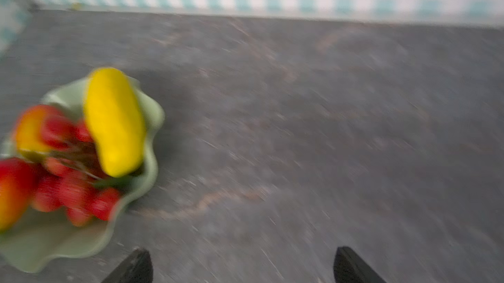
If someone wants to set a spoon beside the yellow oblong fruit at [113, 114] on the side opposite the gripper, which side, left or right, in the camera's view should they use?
Left.
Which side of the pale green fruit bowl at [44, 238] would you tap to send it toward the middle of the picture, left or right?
Left.
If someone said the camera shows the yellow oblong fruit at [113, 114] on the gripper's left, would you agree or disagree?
Agree.
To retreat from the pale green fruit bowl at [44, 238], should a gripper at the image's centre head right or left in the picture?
Right.
